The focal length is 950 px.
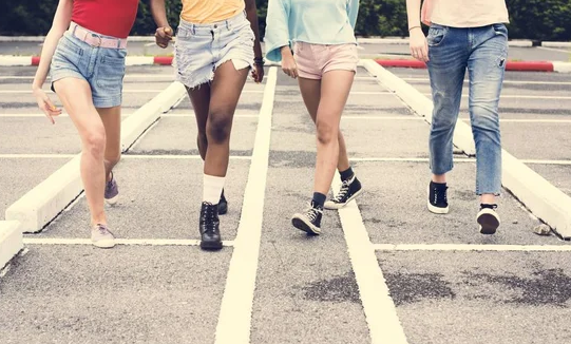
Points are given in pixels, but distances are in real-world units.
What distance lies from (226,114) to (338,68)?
80 centimetres

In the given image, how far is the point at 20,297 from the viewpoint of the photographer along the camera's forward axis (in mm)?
4454

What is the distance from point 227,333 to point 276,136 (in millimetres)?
5544

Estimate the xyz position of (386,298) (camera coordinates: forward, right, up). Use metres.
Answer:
(4.46, 0.48, -0.59)

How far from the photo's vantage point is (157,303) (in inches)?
172

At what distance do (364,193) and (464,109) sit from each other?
17.2 ft

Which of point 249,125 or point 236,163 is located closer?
point 236,163

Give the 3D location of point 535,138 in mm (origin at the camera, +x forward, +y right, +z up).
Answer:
(9401, 2469, 328)

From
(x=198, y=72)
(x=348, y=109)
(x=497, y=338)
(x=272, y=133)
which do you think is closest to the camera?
(x=497, y=338)

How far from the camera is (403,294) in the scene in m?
4.51

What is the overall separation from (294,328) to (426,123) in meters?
6.64

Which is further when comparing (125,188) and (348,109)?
(348,109)

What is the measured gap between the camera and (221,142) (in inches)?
211

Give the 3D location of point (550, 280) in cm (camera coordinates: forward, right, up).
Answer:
(479, 133, -54)

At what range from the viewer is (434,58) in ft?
19.4

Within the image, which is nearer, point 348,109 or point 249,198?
point 249,198

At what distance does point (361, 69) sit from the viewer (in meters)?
17.4

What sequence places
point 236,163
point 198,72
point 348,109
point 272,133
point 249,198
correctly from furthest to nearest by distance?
point 348,109 → point 272,133 → point 236,163 → point 249,198 → point 198,72

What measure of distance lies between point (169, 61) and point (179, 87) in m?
5.48

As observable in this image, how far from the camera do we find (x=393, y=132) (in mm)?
9732

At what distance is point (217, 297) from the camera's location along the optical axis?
4455 millimetres

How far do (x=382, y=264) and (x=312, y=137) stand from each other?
14.6 feet

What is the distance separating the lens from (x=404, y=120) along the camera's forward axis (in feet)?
34.8
